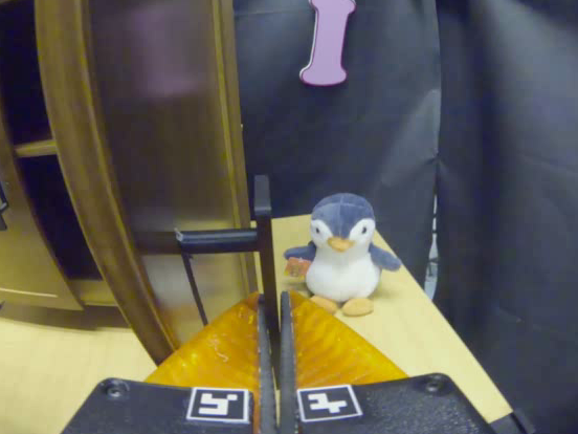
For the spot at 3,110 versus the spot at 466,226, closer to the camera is the spot at 3,110.
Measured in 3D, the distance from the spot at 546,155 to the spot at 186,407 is 675 millimetres.
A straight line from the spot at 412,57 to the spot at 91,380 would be 1186 millimetres long.
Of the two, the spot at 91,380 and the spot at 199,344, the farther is the spot at 91,380.
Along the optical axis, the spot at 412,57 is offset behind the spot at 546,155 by 381 millimetres.
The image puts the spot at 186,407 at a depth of 62 millimetres.
